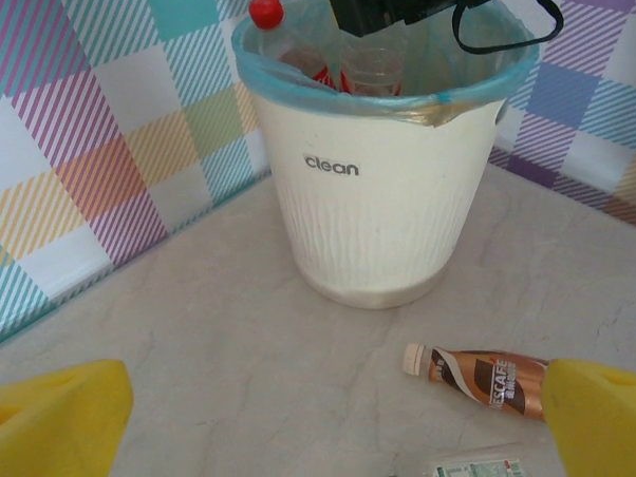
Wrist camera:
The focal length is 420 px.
[request] If I poke the brown-labelled bottle near (503, 381) on its right side, will it slide toward the centre of the photo?
[reply] Yes
[request] Suppose a caption reads 'the brown-labelled bottle near (503, 381) appears on the right side of the red-labelled bottle near (282, 44)'. Is the caption in error?
[reply] No
